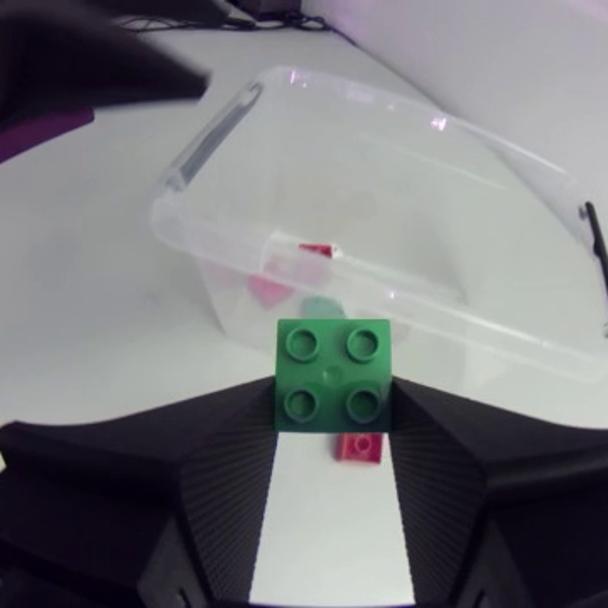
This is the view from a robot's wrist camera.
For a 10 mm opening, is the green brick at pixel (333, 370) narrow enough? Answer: No
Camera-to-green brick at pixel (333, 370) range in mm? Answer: In this image, the depth of the green brick at pixel (333, 370) is roughly 103 mm.
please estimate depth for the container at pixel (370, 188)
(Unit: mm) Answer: The estimated depth of the container at pixel (370, 188) from the camera is 337 mm.
